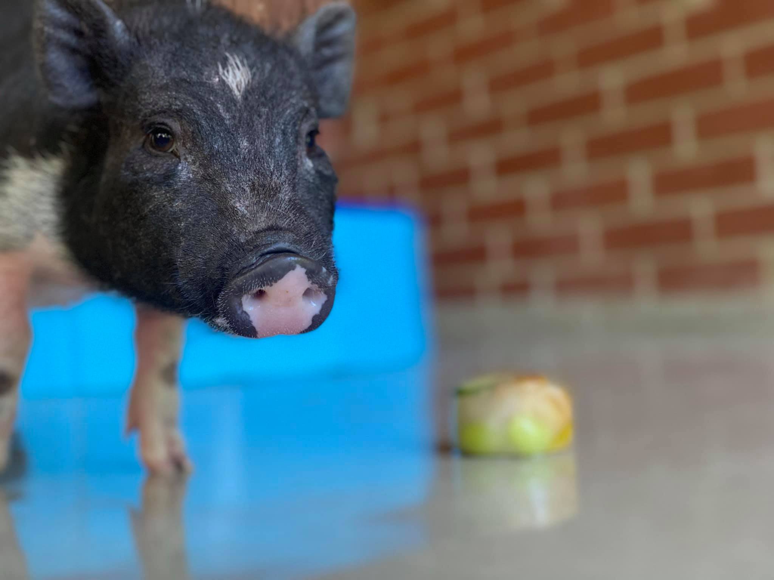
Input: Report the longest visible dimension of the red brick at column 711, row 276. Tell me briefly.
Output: Best guess, 19 cm.
